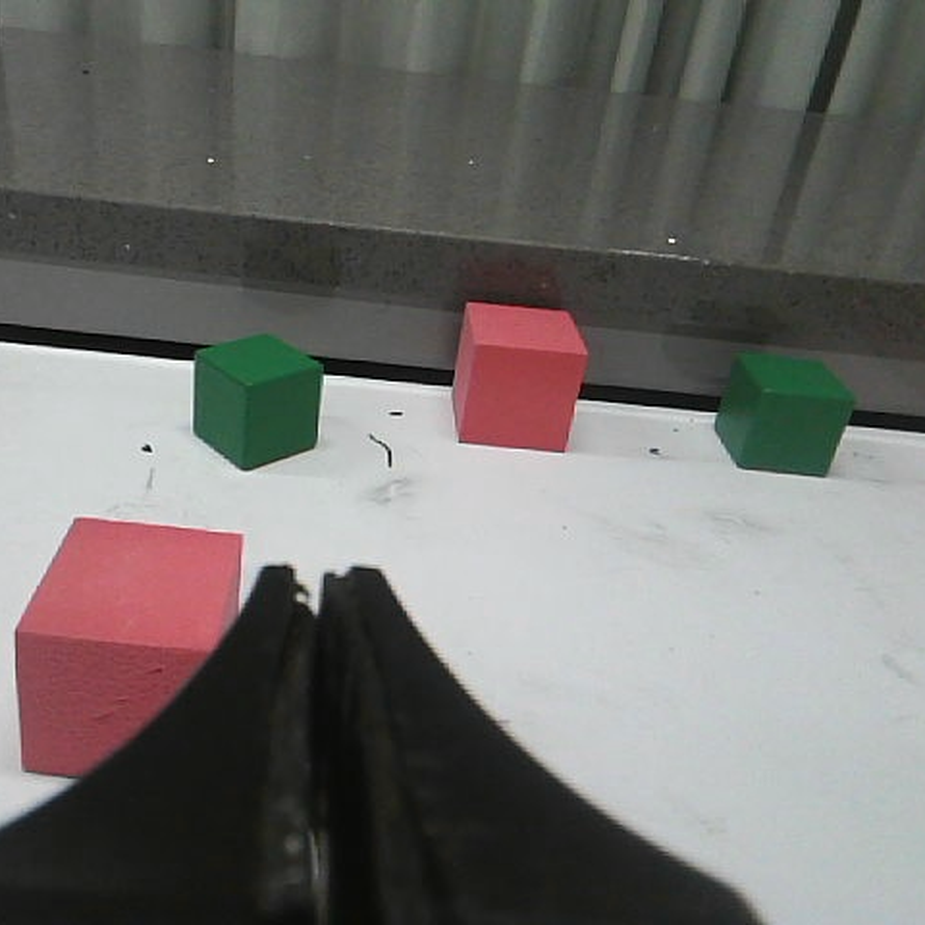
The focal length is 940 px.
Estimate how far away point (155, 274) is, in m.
0.567
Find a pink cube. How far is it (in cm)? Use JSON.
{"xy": [519, 367], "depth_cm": 49.7}
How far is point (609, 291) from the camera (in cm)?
55.3
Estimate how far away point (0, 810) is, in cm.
28.9
